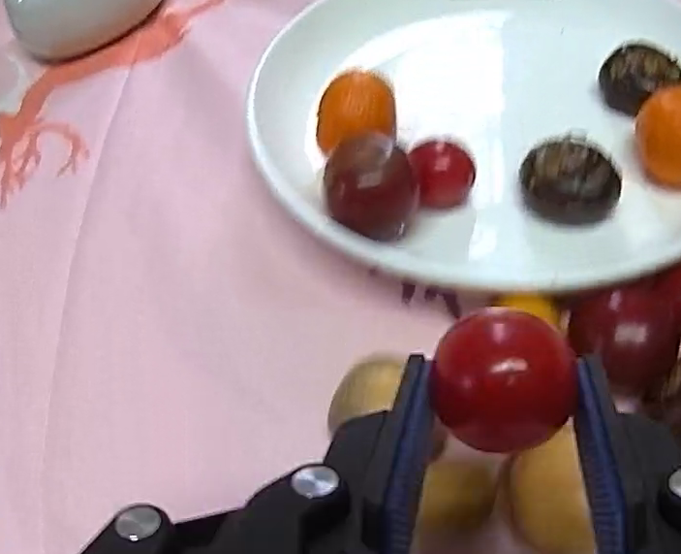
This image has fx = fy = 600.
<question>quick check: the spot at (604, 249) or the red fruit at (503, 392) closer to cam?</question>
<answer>The red fruit at (503, 392)</answer>
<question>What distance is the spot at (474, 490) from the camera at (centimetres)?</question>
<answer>Approximately 17.5 cm</answer>
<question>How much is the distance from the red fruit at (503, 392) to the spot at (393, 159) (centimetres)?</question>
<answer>Approximately 13.4 cm</answer>
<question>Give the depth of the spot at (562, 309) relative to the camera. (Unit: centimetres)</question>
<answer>Approximately 20.1 cm</answer>
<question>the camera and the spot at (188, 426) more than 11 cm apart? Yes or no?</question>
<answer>Yes</answer>
